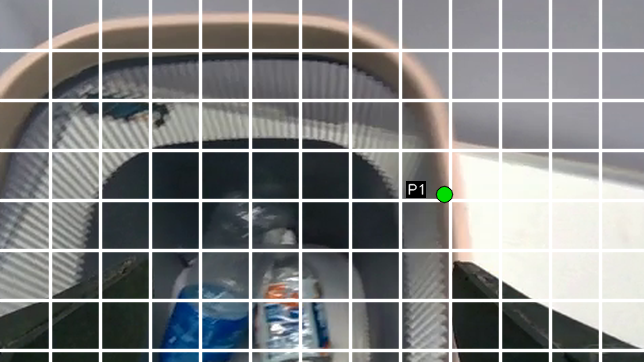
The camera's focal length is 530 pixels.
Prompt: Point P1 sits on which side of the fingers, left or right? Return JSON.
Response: {"value": "right"}

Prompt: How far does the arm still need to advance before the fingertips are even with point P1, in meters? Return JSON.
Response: {"value_m": 0.095}

